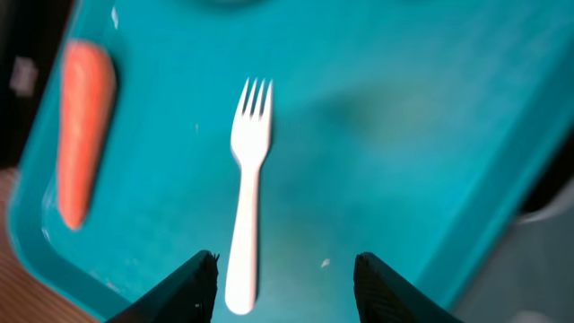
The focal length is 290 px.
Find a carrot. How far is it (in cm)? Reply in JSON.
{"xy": [88, 82], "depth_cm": 18.8}
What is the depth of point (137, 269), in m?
0.218
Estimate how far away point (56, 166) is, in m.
0.227
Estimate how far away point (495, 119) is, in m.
0.165
